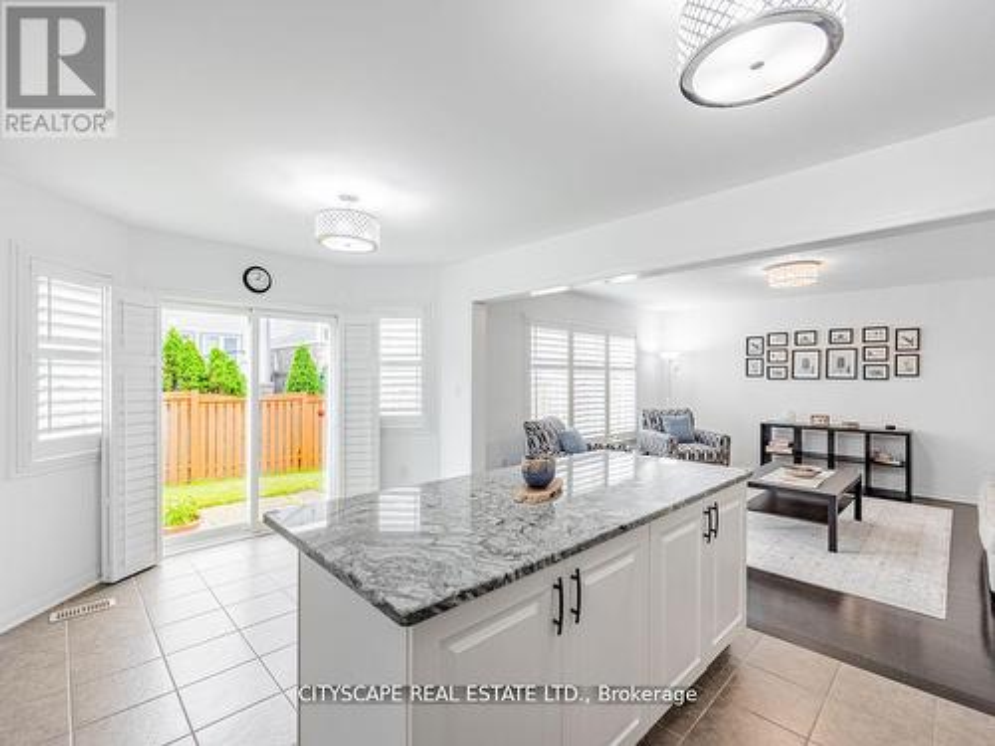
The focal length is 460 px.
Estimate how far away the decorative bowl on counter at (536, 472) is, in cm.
201.8
